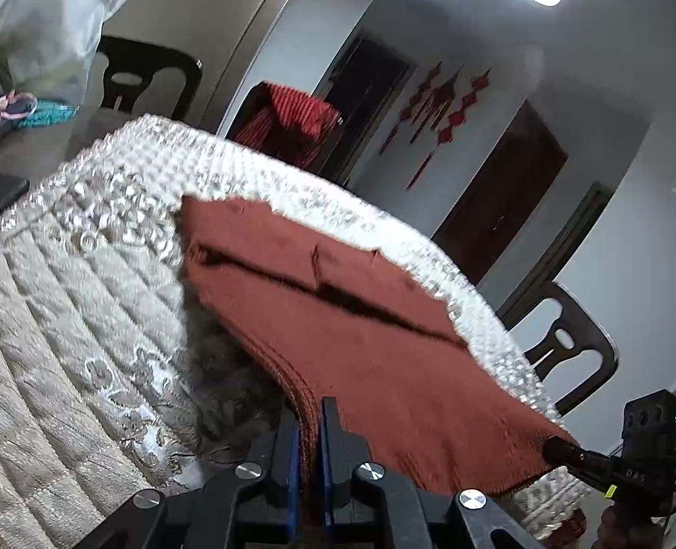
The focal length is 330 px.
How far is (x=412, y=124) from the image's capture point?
318.6 centimetres

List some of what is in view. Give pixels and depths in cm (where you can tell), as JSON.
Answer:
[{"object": "rust-red knitted garment", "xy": [365, 347]}, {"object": "plastic bag", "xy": [48, 30]}, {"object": "cluttered counter", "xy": [26, 160]}, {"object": "quilted cream bedspread", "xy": [42, 337], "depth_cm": 13.0}]

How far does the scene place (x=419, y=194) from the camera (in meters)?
2.863

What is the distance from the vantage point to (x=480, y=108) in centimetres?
243.4

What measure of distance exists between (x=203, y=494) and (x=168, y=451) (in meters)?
0.093

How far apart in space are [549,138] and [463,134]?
33.70 inches

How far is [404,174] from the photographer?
3107 millimetres

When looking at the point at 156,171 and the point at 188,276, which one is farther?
the point at 156,171

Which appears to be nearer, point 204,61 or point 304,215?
point 304,215

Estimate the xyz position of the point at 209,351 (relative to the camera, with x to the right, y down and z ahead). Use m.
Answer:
(-0.084, 0.050, 0.200)

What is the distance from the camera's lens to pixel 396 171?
3.218 metres

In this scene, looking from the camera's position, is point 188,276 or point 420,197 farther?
point 420,197

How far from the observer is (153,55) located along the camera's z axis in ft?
2.055

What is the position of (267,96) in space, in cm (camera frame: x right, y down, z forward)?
(-24.7, -68.1, 110.2)

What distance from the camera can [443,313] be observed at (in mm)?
433

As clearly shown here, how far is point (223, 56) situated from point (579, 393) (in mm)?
1524

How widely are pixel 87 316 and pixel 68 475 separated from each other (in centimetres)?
10.5

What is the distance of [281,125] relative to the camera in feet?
3.622
